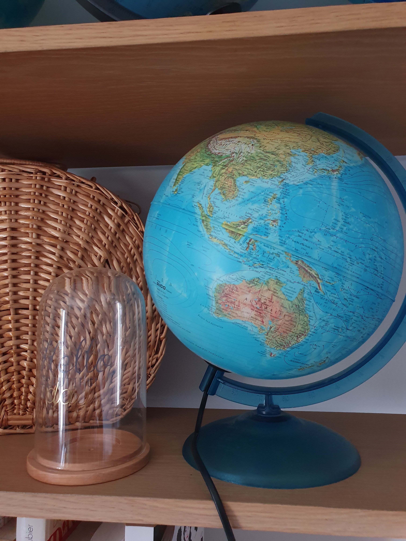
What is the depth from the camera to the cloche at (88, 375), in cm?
46.1
